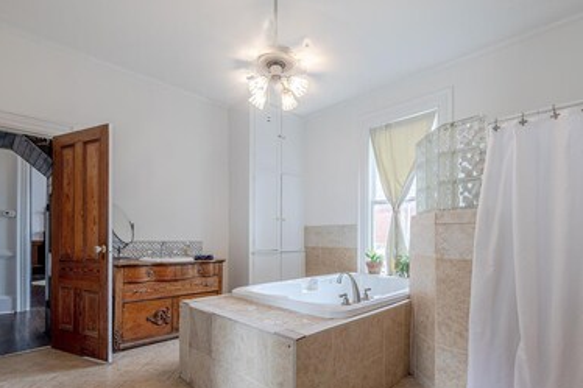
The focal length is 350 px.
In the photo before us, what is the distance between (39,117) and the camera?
9.68 feet

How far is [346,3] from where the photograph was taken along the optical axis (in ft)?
8.20

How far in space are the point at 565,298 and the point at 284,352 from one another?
4.41 ft

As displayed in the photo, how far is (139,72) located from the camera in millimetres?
3553

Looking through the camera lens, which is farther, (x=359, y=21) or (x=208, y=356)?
(x=359, y=21)

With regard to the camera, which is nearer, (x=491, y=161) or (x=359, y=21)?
(x=491, y=161)

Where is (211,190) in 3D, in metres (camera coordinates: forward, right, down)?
(4.09, -0.94, -0.01)

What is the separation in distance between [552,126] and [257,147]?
2894 mm

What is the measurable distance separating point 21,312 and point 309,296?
383 cm

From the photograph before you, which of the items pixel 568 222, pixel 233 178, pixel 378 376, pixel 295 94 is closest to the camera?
pixel 568 222

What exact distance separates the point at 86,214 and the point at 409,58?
10.0 feet

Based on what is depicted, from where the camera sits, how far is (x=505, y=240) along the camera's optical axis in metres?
1.76

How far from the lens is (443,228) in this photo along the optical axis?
2070mm

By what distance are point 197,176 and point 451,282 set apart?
2.92 metres

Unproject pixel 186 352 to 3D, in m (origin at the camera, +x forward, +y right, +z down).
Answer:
(2.18, -0.69, 1.06)

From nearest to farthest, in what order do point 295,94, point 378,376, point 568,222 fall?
point 568,222, point 378,376, point 295,94

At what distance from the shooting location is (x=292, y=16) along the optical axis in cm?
264

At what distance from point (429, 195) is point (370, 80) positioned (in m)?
1.78

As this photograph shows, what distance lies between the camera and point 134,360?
8.47ft

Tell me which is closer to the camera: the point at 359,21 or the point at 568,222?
the point at 568,222

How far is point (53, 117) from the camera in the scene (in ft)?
9.98

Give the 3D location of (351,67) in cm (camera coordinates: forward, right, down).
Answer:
(338, 57, -115)

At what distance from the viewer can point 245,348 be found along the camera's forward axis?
1735 millimetres
